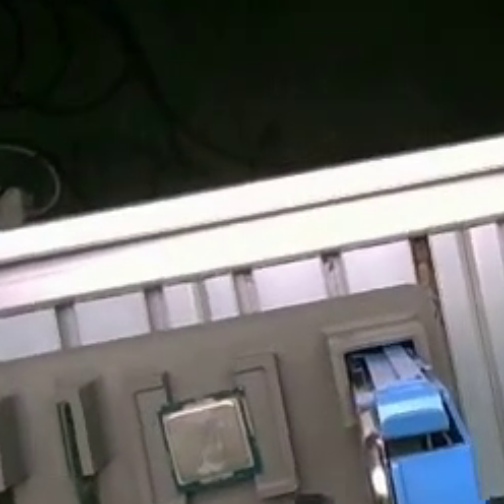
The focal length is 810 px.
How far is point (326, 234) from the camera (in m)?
0.35
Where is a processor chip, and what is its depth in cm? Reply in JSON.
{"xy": [208, 435], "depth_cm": 32.9}
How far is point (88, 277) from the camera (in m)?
0.35
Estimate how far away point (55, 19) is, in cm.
116.2
